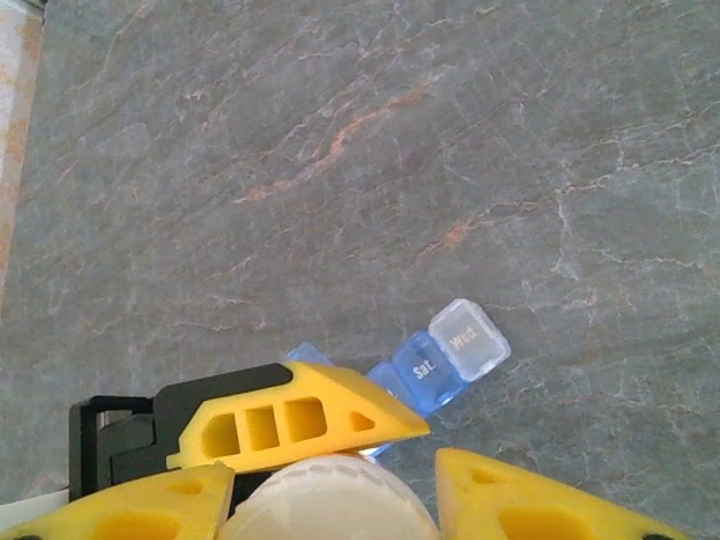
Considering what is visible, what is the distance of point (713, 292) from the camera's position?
251 millimetres

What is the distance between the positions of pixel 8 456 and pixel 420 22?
58.3 centimetres

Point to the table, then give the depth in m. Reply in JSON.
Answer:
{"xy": [441, 122], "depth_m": 0.335}

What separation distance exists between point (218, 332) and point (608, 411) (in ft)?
0.90

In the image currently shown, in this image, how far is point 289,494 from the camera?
0.259 ft

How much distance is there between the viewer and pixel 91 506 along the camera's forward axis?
6.8 centimetres

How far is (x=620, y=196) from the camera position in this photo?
27.7cm

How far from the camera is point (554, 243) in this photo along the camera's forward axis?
291 mm

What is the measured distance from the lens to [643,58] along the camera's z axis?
281 mm

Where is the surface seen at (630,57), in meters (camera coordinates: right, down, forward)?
(0.142, -0.112, 0.284)

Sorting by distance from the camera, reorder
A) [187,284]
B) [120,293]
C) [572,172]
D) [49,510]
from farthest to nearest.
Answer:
1. [120,293]
2. [187,284]
3. [572,172]
4. [49,510]

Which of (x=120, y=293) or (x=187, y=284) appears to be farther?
(x=120, y=293)

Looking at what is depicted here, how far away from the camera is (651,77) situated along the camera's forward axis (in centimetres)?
27.7

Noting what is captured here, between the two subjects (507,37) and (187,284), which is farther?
(187,284)

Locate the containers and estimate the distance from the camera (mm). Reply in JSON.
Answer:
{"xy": [443, 357], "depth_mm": 289}

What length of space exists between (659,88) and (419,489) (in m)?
0.25

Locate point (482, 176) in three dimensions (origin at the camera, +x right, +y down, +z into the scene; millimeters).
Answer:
(72, -55, 316)

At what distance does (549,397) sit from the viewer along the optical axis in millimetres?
281

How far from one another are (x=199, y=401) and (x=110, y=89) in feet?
1.64
